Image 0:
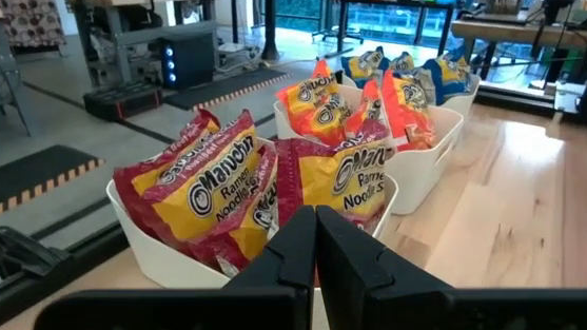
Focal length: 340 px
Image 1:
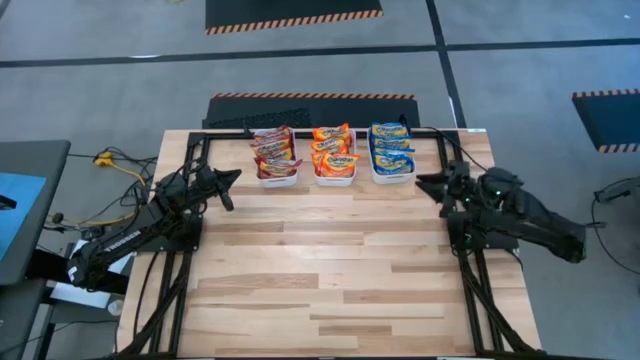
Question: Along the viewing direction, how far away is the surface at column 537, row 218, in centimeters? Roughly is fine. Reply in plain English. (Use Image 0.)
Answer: The estimated depth of the surface at column 537, row 218 from the camera is 35 centimetres.

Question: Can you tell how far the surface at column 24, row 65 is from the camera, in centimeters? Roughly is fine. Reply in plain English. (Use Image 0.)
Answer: The surface at column 24, row 65 lies at roughly 451 centimetres from the camera.

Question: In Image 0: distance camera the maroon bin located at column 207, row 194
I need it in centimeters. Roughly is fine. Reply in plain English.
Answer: Along the camera's viewing axis, the maroon bin located at column 207, row 194 is 24 centimetres out.

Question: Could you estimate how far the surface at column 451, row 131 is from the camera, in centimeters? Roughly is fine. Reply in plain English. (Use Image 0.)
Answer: Along the camera's viewing axis, the surface at column 451, row 131 is 37 centimetres out.

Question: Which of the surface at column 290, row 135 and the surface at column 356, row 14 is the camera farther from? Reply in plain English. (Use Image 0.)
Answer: Of the surface at column 290, row 135 and the surface at column 356, row 14, the one sitting further away is the surface at column 356, row 14.

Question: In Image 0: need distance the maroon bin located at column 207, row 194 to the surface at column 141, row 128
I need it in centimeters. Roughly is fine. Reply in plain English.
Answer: A string stretched from the maroon bin located at column 207, row 194 to the surface at column 141, row 128 would measure 277 centimetres.

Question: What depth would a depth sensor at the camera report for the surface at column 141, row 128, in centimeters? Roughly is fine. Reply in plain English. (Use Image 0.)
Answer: From the look of it, the surface at column 141, row 128 is 273 centimetres from the camera.

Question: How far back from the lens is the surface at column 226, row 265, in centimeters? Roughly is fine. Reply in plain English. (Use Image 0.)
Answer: The surface at column 226, row 265 lies at roughly 22 centimetres from the camera.

